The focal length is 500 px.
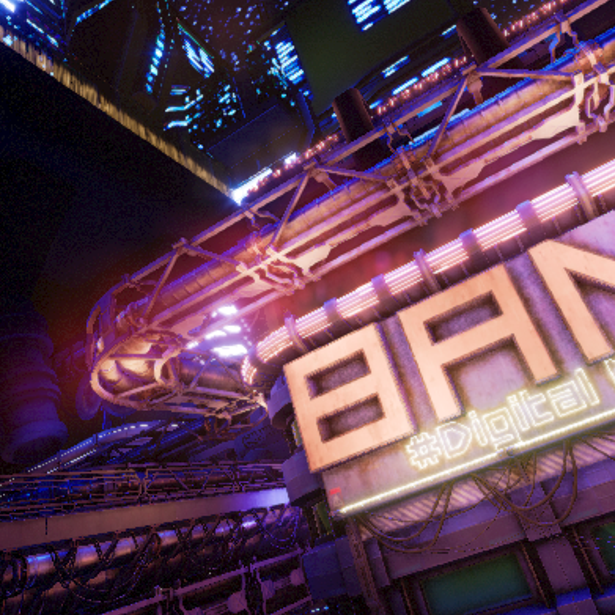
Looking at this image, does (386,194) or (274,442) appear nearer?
(386,194)

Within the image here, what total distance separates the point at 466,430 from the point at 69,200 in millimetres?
70072

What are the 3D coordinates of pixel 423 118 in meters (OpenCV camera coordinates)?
(13.12, -21.22, 54.25)

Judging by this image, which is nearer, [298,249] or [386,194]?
[386,194]

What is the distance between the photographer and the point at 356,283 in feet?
70.2

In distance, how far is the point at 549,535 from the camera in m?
12.8

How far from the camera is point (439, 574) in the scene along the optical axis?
48.3 feet

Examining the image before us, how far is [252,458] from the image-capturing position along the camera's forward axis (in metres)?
47.5

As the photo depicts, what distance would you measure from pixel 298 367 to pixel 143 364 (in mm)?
7637

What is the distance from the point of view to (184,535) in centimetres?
1992

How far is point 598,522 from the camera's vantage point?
12.9m

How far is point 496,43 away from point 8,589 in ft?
169

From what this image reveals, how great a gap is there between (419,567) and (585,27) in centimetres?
1908

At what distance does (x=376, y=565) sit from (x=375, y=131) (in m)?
12.5

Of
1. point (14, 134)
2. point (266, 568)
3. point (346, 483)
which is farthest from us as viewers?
point (14, 134)

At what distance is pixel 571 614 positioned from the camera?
1222 centimetres

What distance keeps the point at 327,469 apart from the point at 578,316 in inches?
323

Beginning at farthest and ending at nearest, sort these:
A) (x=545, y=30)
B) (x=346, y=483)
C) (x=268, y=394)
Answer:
(x=268, y=394) > (x=346, y=483) > (x=545, y=30)

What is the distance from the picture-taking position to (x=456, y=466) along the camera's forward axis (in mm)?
13476

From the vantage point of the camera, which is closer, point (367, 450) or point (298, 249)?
point (367, 450)

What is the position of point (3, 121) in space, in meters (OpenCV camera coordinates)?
(-34.82, -21.69, 60.13)

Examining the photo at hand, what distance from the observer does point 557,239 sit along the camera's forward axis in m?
13.5

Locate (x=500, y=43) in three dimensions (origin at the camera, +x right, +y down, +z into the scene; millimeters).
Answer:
(18268, -24955, 44684)
